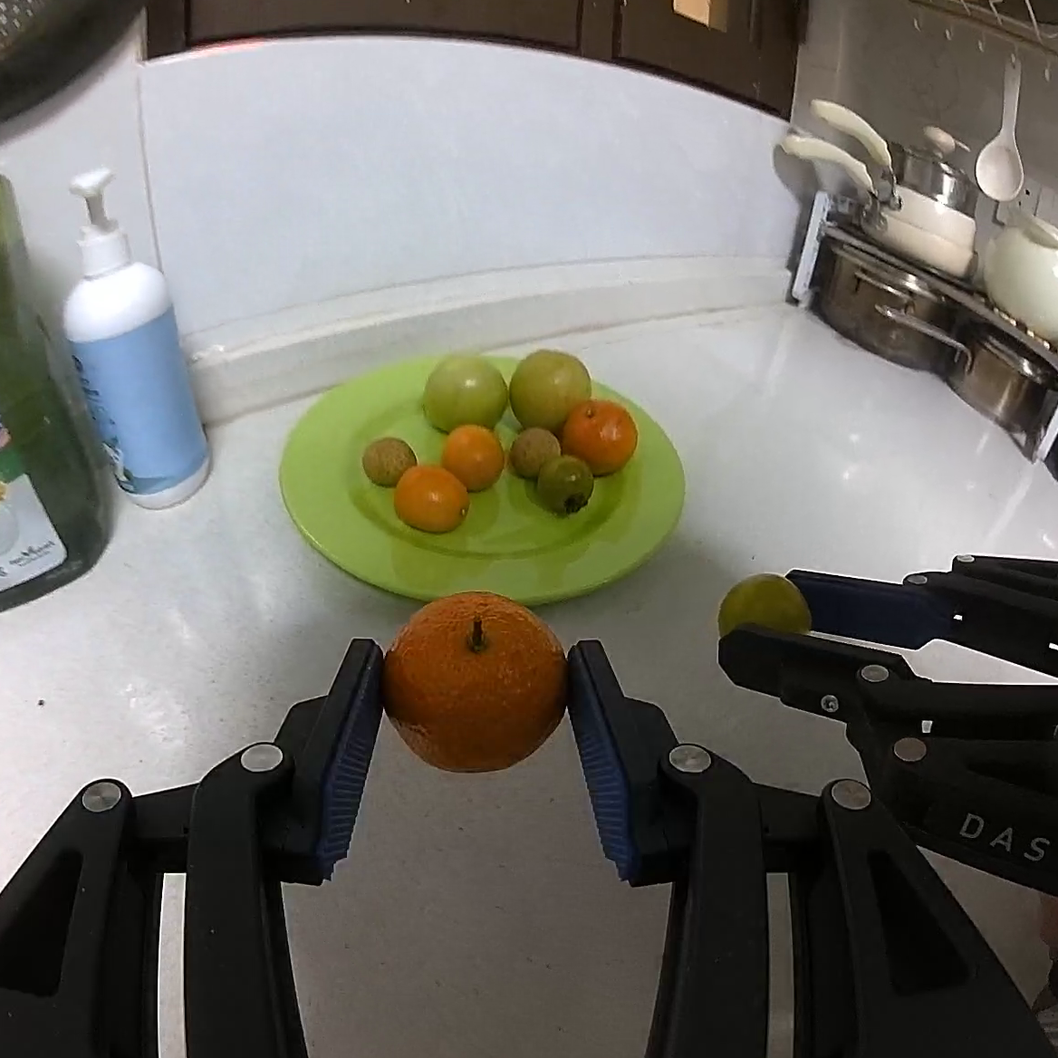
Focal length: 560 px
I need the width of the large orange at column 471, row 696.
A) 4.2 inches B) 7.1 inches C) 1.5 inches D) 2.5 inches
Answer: C
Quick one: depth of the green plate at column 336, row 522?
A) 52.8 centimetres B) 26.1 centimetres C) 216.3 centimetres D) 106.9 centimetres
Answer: B
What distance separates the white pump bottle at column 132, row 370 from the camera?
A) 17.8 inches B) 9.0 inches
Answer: B
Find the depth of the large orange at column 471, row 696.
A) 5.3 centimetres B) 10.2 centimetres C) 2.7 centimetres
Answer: B
